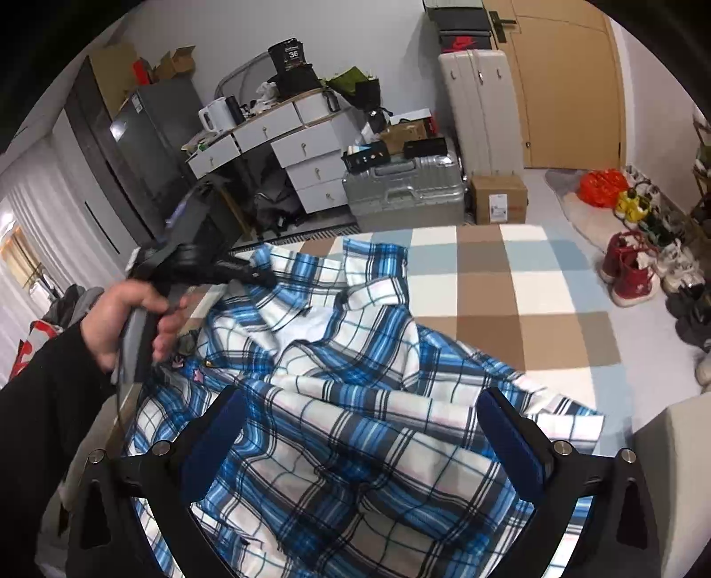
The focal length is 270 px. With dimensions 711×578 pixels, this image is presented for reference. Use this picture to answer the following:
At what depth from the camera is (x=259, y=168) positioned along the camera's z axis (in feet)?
5.19

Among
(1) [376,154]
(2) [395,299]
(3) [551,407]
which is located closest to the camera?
(3) [551,407]

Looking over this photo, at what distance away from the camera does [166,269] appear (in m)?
0.20

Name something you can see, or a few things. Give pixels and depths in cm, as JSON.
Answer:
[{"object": "shirt", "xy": [337, 400], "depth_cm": 17.5}, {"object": "checked bed", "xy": [533, 284], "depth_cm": 24.9}]

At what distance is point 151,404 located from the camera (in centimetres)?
23.1

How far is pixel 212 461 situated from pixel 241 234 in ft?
6.23

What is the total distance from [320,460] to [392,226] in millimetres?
1045

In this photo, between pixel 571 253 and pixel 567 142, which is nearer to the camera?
pixel 571 253

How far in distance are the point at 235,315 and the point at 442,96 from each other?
4.957 feet

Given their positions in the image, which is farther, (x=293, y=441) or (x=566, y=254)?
(x=566, y=254)

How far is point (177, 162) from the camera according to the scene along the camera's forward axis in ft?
3.92

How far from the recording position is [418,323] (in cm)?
26.7

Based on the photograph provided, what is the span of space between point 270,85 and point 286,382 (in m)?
1.45

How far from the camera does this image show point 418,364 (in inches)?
8.37

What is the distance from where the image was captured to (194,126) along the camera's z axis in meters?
1.24

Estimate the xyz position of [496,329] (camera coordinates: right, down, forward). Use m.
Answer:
(0.122, 0.021, 0.232)

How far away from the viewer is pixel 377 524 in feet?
0.44

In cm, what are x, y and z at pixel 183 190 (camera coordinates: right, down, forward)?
(-111.3, -72.6, 133.2)
